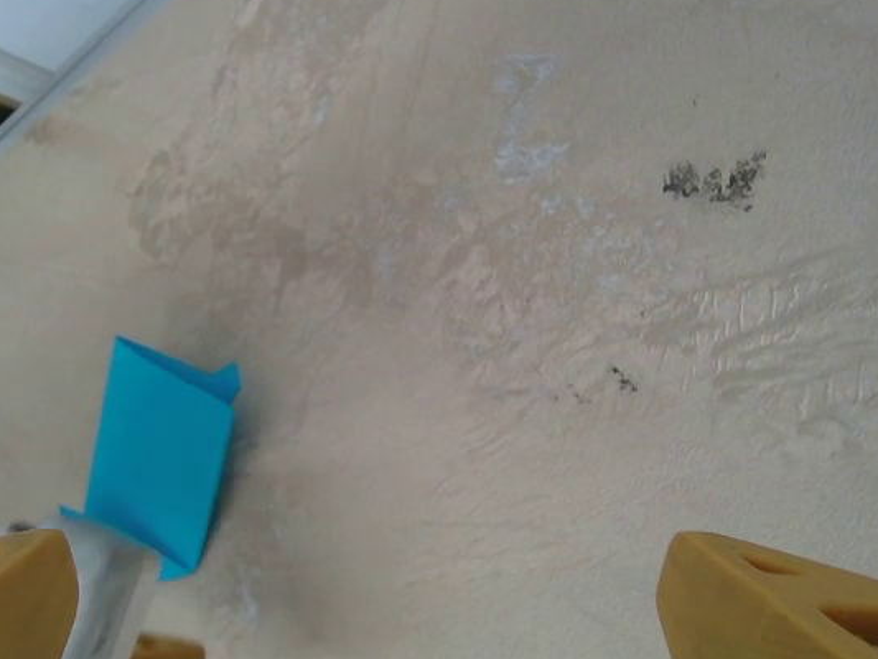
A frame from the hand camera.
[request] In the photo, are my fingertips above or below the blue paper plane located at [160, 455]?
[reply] The fingertips appear below the blue paper plane located at [160, 455] in the photo.
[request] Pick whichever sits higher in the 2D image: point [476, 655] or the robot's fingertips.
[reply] The robot's fingertips are higher in the 2D image.
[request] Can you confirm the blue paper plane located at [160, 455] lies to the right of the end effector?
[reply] No.
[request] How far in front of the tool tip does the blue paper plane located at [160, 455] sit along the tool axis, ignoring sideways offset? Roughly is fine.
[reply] 21 cm or so.
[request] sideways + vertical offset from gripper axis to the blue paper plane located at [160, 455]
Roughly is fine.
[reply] You'd move 11 cm left and 15 cm down.
